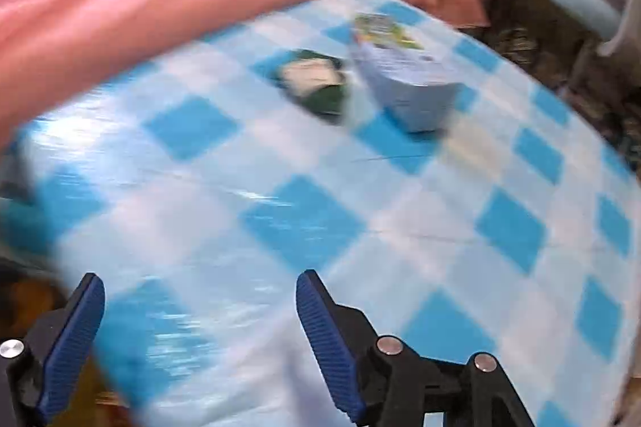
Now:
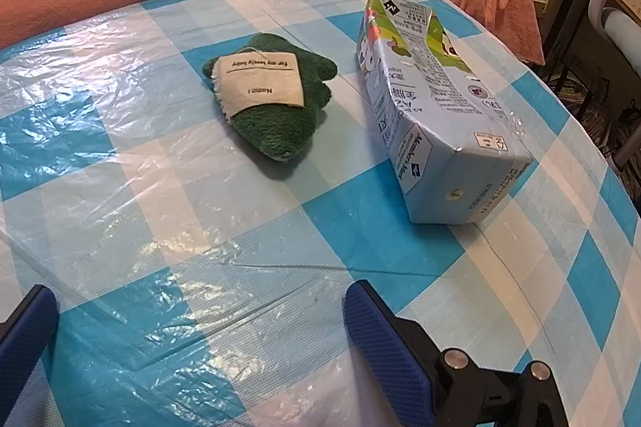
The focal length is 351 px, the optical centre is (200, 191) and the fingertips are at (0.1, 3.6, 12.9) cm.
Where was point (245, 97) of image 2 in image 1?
[308, 84]
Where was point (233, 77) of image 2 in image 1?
[297, 75]
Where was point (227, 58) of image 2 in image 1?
[288, 66]
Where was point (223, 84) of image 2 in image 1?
[292, 80]
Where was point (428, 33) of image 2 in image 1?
[391, 31]
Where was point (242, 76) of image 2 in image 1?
[302, 73]
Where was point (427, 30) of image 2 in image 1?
[390, 30]
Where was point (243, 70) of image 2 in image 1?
[302, 70]
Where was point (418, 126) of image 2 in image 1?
[398, 81]
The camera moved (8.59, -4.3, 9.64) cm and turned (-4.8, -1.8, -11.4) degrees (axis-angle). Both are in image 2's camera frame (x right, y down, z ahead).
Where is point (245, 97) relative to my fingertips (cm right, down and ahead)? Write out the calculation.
Same point in image 1: (308, 84)
Lens distortion: too large to triangulate
Estimated depth ≈ 13.7 cm
Right of the camera = (x - centre x) · depth / focal length = (245 - 200) · 13.7 / 351 = 1.8 cm
Down from the camera = (y - centre y) · depth / focal length = (97 - 191) · 13.7 / 351 = -3.7 cm
From the fingertips = (right, down, depth) - fingertips = (1.8, -3.7, 13.7) - (0.1, 3.6, 12.9) = (1.7, -7.3, 0.8) cm
Between the fingers? no
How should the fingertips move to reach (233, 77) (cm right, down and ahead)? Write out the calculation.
Same point in image 1: (297, 75)
Lens distortion: too large to triangulate
Estimated depth ≈ 14.2 cm
Right of the camera ≈ 1.4 cm
Down from the camera ≈ -4.8 cm
From the fingertips = (right, down, depth) - fingertips = (1.4, -4.8, 14.2) - (0.1, 3.6, 12.9) = (1.3, -8.4, 1.3) cm
Between the fingers? no
